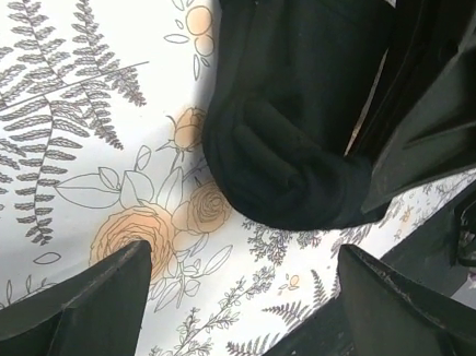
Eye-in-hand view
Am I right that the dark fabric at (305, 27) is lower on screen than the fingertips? No.
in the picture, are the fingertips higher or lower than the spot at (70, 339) Higher.
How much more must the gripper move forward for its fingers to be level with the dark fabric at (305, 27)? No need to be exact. 99 mm.
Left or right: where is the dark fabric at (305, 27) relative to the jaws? Right.
